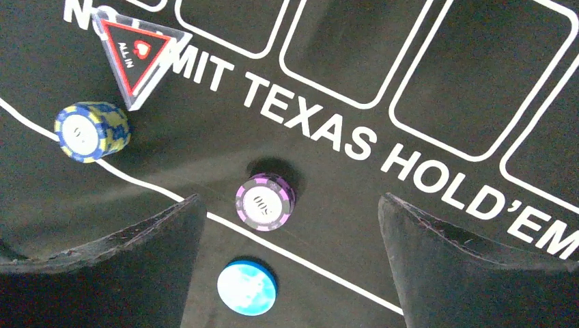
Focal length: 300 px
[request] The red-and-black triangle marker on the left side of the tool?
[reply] Yes
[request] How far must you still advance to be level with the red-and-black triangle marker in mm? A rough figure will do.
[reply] 108
